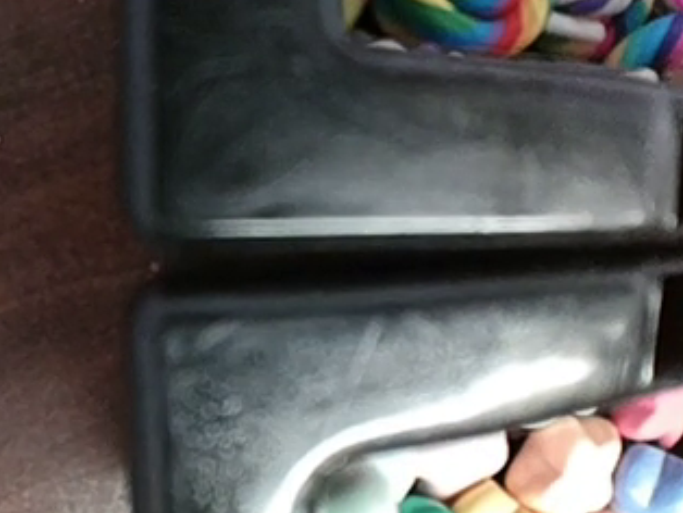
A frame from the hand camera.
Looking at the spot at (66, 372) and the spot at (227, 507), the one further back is the spot at (66, 372).
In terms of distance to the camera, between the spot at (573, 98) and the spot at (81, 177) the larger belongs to the spot at (81, 177).
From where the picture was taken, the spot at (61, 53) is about 0.162 metres away.
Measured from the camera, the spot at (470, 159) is 0.047 metres away.
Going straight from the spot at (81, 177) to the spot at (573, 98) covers 0.143 metres.
